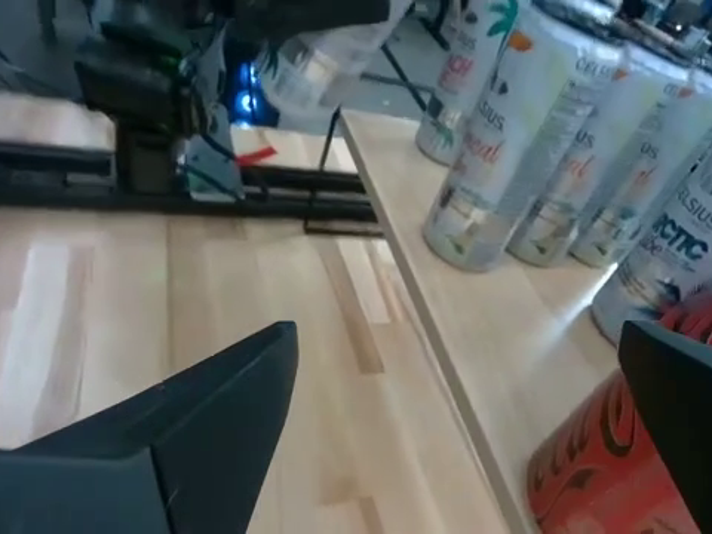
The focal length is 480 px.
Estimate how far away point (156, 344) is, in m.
0.360
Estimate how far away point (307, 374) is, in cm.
38.7
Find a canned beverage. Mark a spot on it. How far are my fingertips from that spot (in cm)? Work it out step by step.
Where the fingertips would meet: at (471, 344), depth ≈ 10.9 cm
Canned beverage: at (556, 67), depth ≈ 23.1 cm
Ahead = object depth − fingertip depth = 23.1 − 10.9 = 12.2 cm
Right of the fingertips ≈ 5.3 cm
Down from the fingertips ≈ -11.2 cm
Straight-line distance = √(ahead² + right² + down²) = √(12.2² + 5.3² + (-11.2)²) = 17.4 cm
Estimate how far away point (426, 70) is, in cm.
354.5
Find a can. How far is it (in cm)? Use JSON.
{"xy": [650, 83], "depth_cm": 26.1}
